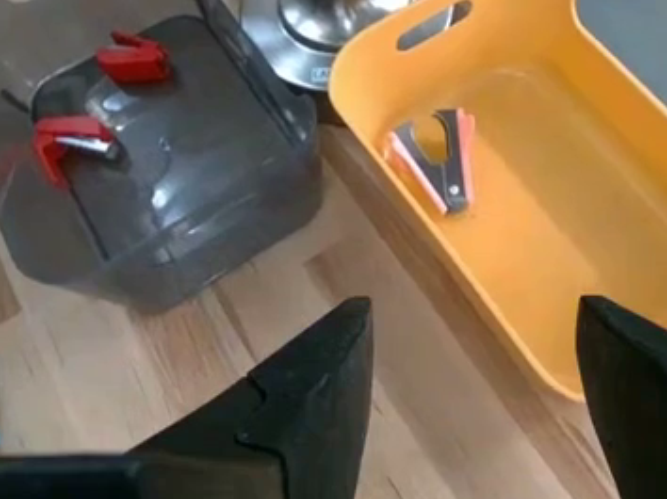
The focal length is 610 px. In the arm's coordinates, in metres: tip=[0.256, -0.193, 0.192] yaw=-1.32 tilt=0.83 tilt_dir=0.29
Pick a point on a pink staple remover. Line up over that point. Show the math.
Pink staple remover: at (445, 177)
Where the gripper would land: (466, 447)
Error right in the picture ≈ -0.008 m
Error up in the picture ≈ 0.134 m
Picture right, in the arm's axes = (cos(yaw), sin(yaw)) = (cos(-1.32), sin(-1.32)) = (0.248, -0.969)
Picture up, in the arm's axes = (-sin(yaw), cos(yaw)) = (0.969, 0.248)
Move = error right · picture right + error up · picture up = -0.008 · (0.248, -0.969) + 0.134 · (0.969, 0.248) = (0.128, 0.041) m
Target = tip + move = (0.256, -0.193) + (0.128, 0.041) = (0.384, -0.152) m
Length of the move = √(0.128² + 0.041²) = 0.134 m
Already lined up (within 0.02 m)? 0.134 ≥ 0.02, so no
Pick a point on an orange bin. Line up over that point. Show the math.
Orange bin: at (613, 213)
Where the gripper would land: (466, 447)
Error right in the picture ≈ 0.083 m
Error up in the picture ≈ 0.118 m
Picture right, in the arm's axes = (cos(yaw), sin(yaw)) = (cos(-1.32), sin(-1.32)) = (0.248, -0.969)
Picture up, in the arm's axes = (-sin(yaw), cos(yaw)) = (0.969, 0.248)
Move = error right · picture right + error up · picture up = 0.083 · (0.248, -0.969) + 0.118 · (0.969, 0.248) = (0.135, -0.051) m
Target = tip + move = (0.256, -0.193) + (0.135, -0.051) = (0.391, -0.244) m
Length of the move = √(0.135² + (-0.051)²) = 0.144 m
Already lined up (within 0.02 m)? 0.144 ≥ 0.02, so no
